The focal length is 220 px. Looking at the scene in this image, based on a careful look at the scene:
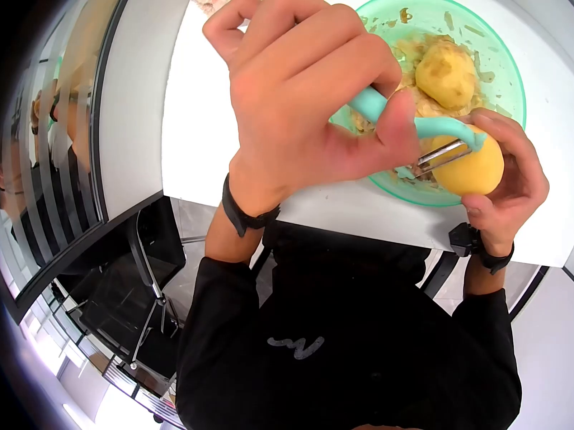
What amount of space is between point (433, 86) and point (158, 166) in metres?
0.397

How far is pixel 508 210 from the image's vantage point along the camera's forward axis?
0.345 ft

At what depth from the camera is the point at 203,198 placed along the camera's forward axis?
33.3 cm

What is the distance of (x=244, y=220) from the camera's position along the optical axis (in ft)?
0.663

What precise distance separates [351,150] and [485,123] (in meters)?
0.096

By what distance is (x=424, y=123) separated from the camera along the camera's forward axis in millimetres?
89

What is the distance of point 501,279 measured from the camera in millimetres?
213

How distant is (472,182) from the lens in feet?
0.322

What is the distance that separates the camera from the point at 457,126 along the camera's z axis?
80 mm

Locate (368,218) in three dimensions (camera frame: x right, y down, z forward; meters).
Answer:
(0.112, 0.006, 0.288)

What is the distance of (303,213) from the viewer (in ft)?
1.015

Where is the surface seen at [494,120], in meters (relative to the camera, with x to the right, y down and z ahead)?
(0.130, -0.063, 0.084)

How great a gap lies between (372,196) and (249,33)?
0.244 m

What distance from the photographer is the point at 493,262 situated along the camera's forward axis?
167mm

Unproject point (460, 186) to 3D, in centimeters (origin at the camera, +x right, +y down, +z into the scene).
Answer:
(10.8, -1.8, 10.6)
